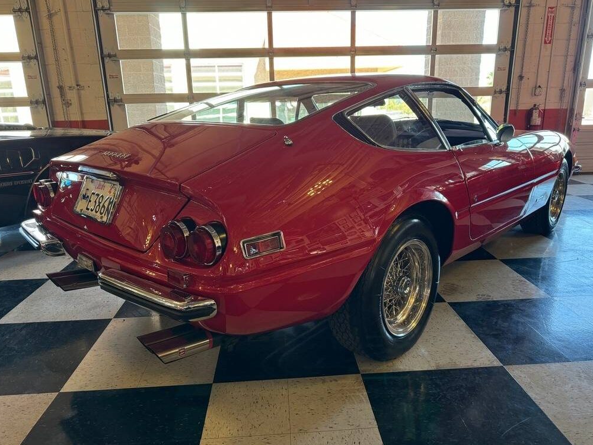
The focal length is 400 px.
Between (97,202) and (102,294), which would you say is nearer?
(97,202)

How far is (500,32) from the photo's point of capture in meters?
5.89

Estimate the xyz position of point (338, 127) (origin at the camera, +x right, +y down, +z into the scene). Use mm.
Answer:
(169, -382, 1599)

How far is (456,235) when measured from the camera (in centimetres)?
200

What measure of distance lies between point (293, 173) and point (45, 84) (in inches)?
230

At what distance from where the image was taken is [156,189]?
1.41 meters

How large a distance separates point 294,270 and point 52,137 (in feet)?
9.25

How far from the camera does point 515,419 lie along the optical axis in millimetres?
1407

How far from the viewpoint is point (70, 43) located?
5.56 meters

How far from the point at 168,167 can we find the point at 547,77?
260 inches

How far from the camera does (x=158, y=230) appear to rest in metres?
1.38

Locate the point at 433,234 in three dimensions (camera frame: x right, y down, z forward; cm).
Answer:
(65, 6, 189)

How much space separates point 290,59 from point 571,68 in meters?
4.29

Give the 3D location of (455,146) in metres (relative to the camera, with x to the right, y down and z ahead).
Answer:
(0.83, -0.39, 2.07)

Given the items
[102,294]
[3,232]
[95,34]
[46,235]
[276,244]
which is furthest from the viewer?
[95,34]

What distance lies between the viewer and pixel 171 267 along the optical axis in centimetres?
130

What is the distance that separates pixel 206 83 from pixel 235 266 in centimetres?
531

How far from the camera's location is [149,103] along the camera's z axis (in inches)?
232

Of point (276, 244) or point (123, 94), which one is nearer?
point (276, 244)

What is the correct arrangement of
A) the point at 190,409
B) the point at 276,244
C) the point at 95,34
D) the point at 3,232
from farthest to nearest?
1. the point at 95,34
2. the point at 3,232
3. the point at 190,409
4. the point at 276,244

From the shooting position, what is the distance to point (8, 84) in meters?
5.74

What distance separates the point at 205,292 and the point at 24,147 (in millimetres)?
2615

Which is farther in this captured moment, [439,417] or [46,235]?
[46,235]
